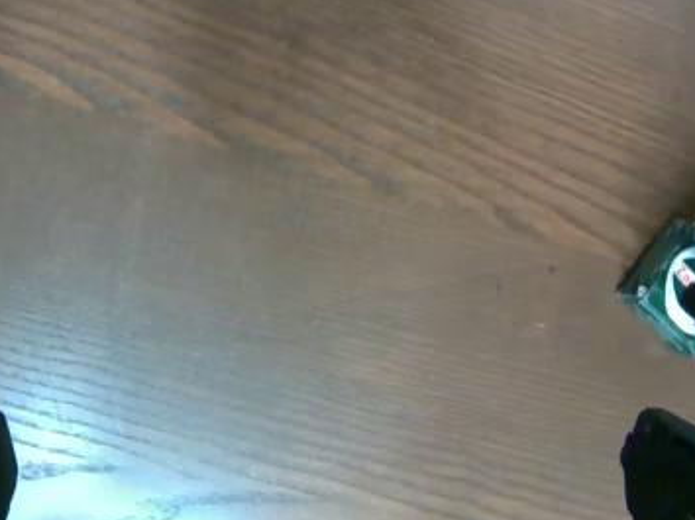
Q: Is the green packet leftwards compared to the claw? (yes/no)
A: no
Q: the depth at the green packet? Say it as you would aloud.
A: thirty-nine centimetres
